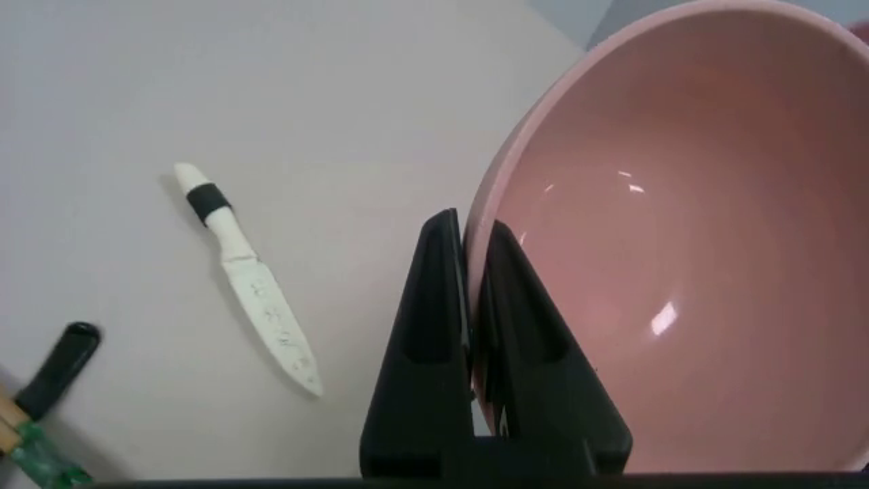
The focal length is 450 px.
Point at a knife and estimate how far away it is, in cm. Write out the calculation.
Position in the image: (251, 294)
Edge pixels: (233, 288), (269, 269)
Span in the image = √((269 - 233)² + (288 - 269)²) = 41 px
Physical span ≈ 2.6 cm
Depth = focal length · physical span / span in the image = 450 · 2.6 / 41 = 28.5 cm
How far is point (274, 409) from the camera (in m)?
0.267
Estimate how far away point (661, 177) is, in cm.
16.1
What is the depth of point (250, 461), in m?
0.246
